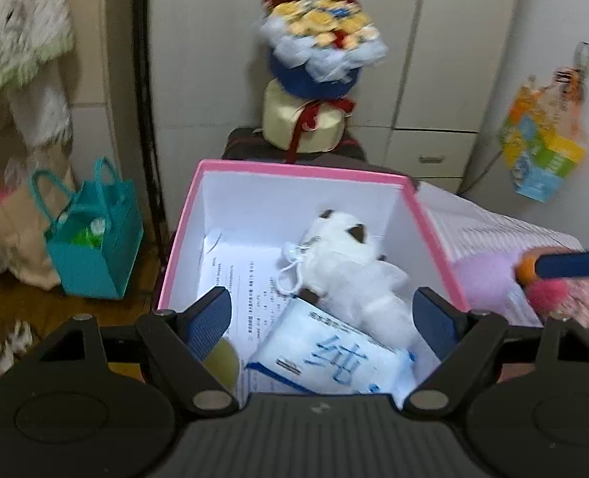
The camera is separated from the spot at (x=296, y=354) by 29cm.
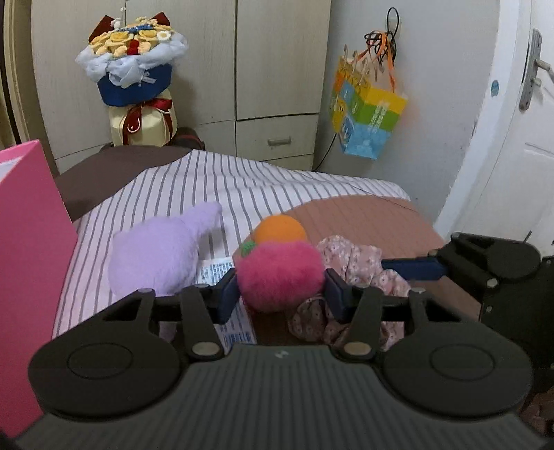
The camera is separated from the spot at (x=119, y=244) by 16cm.
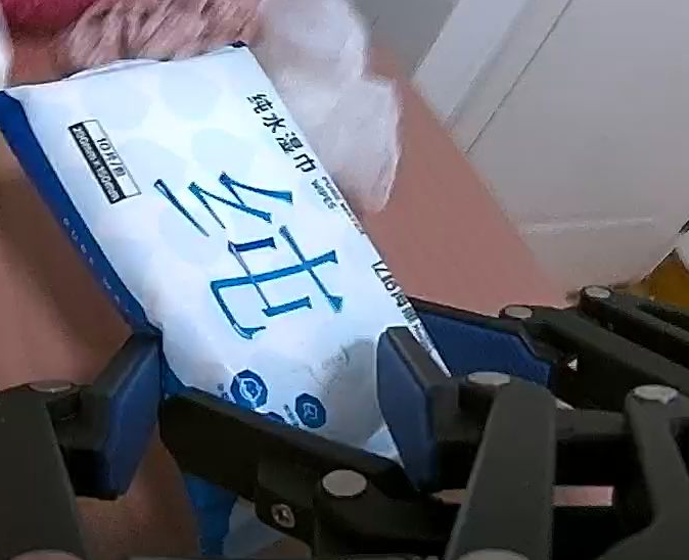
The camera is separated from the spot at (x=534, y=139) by 93cm.
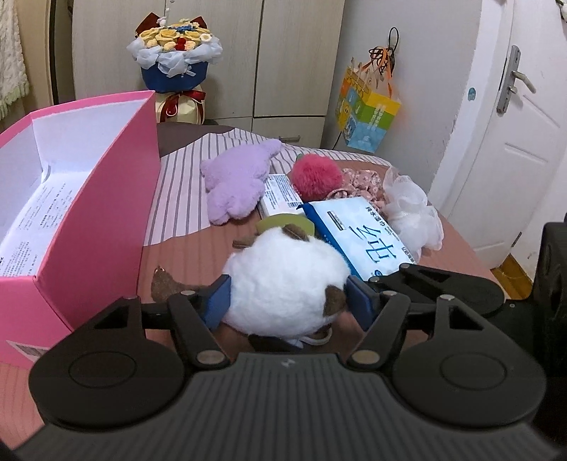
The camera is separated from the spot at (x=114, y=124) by 26cm.
